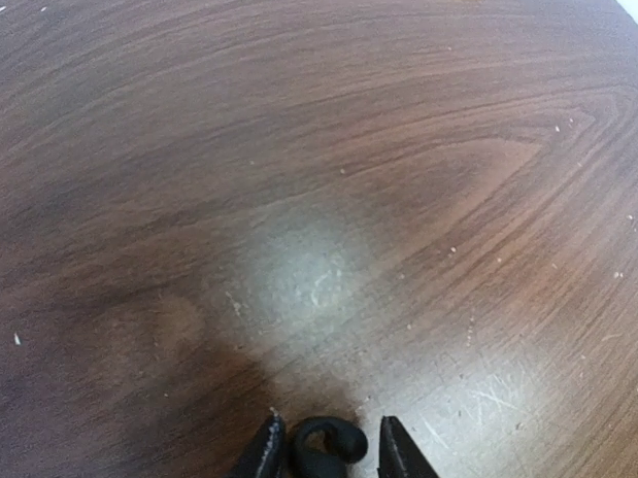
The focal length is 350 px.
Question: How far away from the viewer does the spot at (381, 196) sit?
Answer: The spot at (381, 196) sits about 13.1 cm away.

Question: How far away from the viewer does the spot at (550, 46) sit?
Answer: The spot at (550, 46) sits about 19.6 cm away.

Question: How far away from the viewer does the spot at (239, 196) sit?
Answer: The spot at (239, 196) sits about 12.3 cm away.

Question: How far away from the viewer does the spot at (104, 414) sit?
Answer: The spot at (104, 414) sits about 9.3 cm away.

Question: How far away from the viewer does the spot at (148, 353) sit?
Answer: The spot at (148, 353) sits about 10.2 cm away.

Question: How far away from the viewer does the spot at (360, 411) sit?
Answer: The spot at (360, 411) sits about 10.6 cm away.

